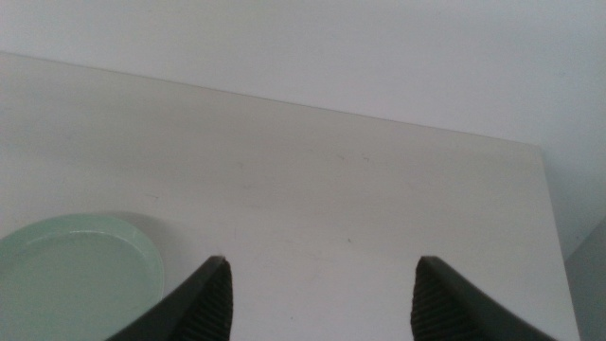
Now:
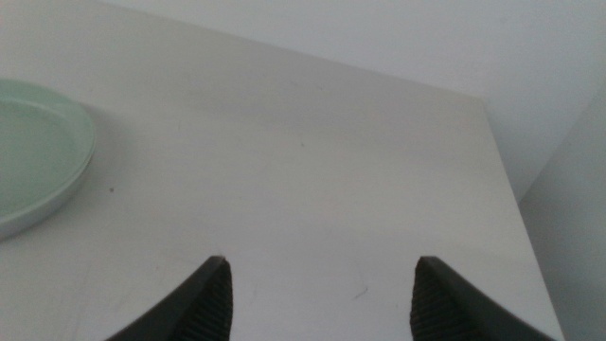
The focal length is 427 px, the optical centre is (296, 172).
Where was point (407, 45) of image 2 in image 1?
[460, 104]
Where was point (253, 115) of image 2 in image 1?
[306, 208]
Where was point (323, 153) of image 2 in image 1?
[374, 252]
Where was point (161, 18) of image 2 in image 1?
[216, 90]
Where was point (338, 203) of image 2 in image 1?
[389, 317]
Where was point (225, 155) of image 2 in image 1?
[282, 266]
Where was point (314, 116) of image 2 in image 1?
[365, 201]
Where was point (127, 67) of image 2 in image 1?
[190, 164]
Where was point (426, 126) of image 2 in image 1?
[481, 199]
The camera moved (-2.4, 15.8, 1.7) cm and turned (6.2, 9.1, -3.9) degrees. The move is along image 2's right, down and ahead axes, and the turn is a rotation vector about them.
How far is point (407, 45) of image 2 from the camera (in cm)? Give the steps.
Same point in image 1: (460, 104)
Lens distortion: small
Without the rotation = (460, 104) rotated by (-6.2, -9.1, 3.9) degrees = (387, 161)
Parallax in y = 161 - 45 = 116 px
Pixels from centre = 161 - 172 = -11 px
Depth = (focal length · move down - pixels from centre · move ahead) / parallax = (427 · 15.8 - (-11) · 1.7) / 116 = (6746.6 - (-18.7)) / 116 = 6765.3 / 116 = 58.3 cm
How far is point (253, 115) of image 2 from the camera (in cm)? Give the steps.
Same point in image 1: (306, 208)
Lens distortion: small
Without the rotation = (306, 208) rotated by (-6.2, -9.1, 3.9) degrees = (233, 254)
Parallax in y = 254 - 115 = 139 px
Pixels from centre = 254 - 172 = 82 px
Depth = (focal length · move down - pixels from centre · move ahead) / parallax = (427 · 15.8 - 82 · 1.7) / 139 = (6746.6 - 139.4) / 139 = 6607.2 / 139 = 47.5 cm
